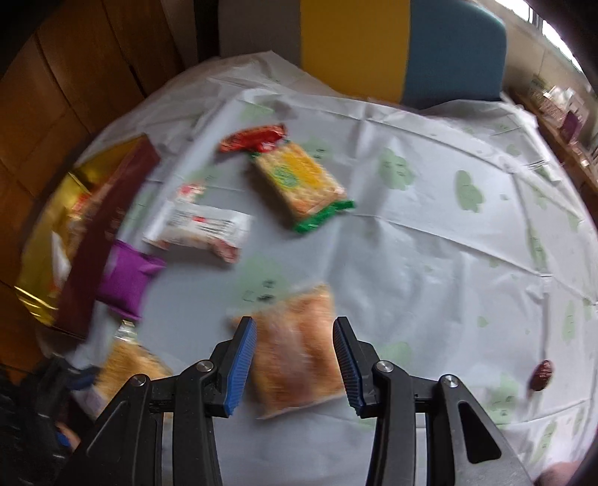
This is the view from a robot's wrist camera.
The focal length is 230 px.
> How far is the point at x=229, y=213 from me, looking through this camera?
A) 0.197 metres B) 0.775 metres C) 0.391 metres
A
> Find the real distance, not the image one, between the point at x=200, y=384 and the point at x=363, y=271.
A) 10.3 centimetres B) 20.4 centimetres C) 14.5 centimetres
C
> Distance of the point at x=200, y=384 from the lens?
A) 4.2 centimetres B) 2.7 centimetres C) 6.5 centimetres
C
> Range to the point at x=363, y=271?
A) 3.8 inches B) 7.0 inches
B
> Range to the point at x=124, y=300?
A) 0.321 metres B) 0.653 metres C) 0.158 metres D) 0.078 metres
C
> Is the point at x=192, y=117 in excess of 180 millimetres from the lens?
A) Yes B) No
A
